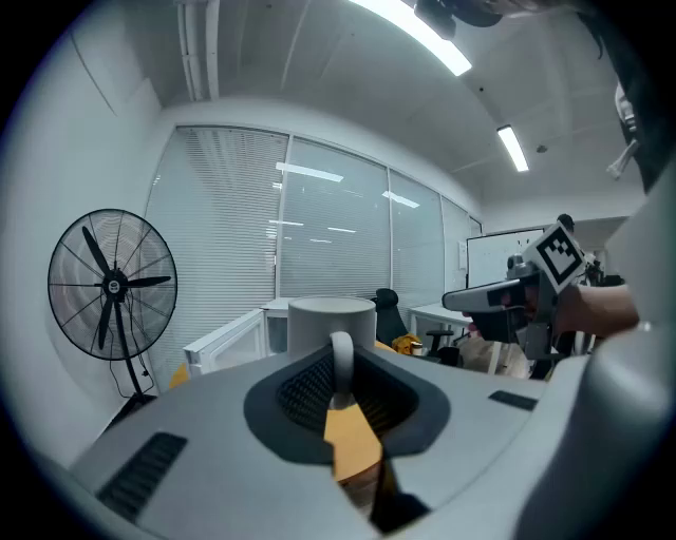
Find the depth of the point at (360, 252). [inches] The camera is 56.5 inches from the point at (360, 252).
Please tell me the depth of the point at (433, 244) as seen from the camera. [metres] 1.955 metres or so.
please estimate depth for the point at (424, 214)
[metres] The depth is 1.883 metres.
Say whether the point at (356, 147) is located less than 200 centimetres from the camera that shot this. Yes
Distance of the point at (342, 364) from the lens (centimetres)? Looks like 9.5 centimetres.
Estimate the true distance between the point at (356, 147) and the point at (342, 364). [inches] It comes to 77.4 inches.
